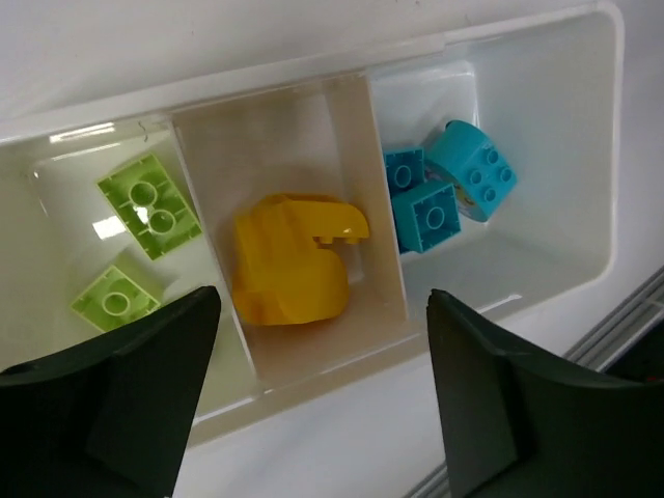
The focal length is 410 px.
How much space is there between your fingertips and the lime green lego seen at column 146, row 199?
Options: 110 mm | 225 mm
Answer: 110 mm
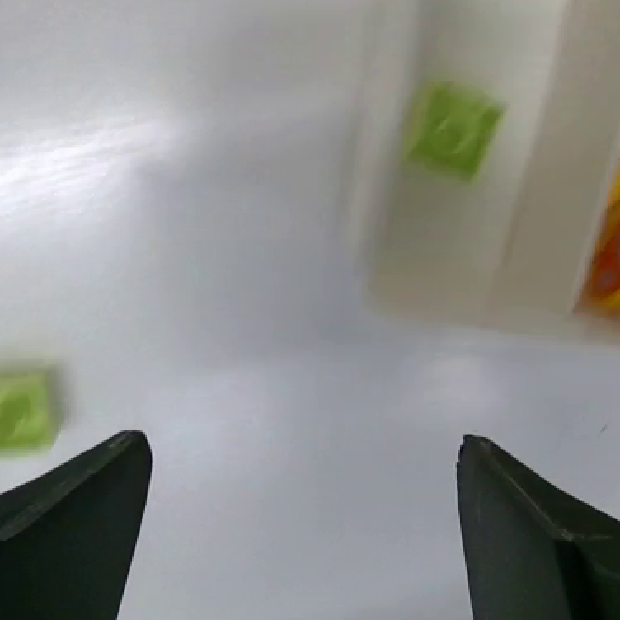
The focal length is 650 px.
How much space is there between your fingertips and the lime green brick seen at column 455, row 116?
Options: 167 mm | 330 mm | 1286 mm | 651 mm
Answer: 167 mm
